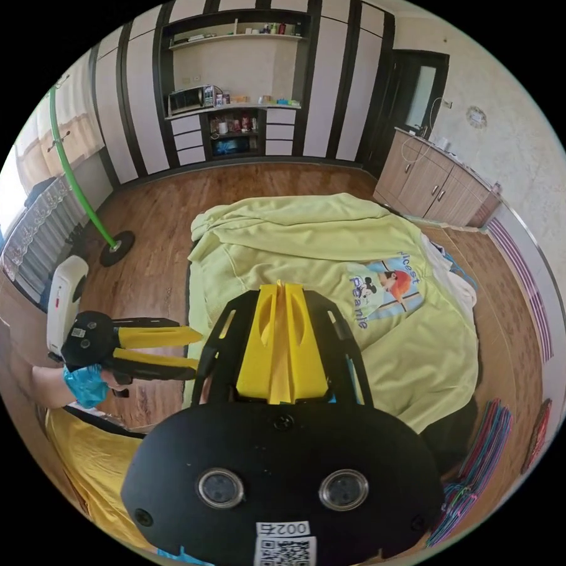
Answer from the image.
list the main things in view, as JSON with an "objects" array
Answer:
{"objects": ["yellow-green sweatshirt", "black grippers with yellow fingers", "clothes hangers", "yellow cloth", "green pole on a dark round base", "microwave", "built-in cabinets", "wooden cabinet", "door", "curtains"]}
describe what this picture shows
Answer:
A fisheye view over a black gripper with yellow fingers shows a yellow-green sweatshirt with a cartoon print spread out in a wood-floored room, with a second gripper at left and cabinets along the back wall.
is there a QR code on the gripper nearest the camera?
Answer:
Yes, there's a QR code label on the gripper's black housing.
I want to know how far the spot at (159, 185) is from the camera. Tell me briefly.
Answer:
7 ft.
